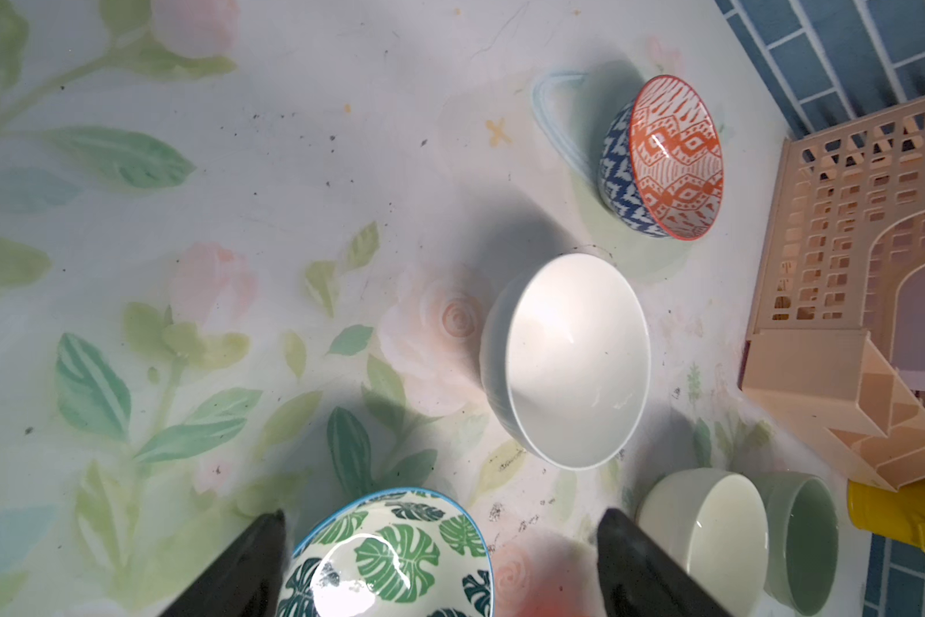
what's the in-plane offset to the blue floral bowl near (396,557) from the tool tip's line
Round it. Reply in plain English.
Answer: To aim the arm at the blue floral bowl near (396,557), jog it 1 inch to the left and 6 inches down.
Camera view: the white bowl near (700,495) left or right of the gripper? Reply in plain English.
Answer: The lateral correction needed for the white bowl near (700,495) is to the right.
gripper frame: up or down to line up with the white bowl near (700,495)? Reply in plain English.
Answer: In the end effector's frame, pointing straight at the white bowl near (700,495) requires the gripper to move down.
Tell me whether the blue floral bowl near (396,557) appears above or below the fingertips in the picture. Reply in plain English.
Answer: In the picture, the blue floral bowl near (396,557) is below the fingertips.
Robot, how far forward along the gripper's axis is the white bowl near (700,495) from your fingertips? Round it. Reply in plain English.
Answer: Projected onto the approach axis, the distance from the fingertips to the white bowl near (700,495) comes to 5 inches.
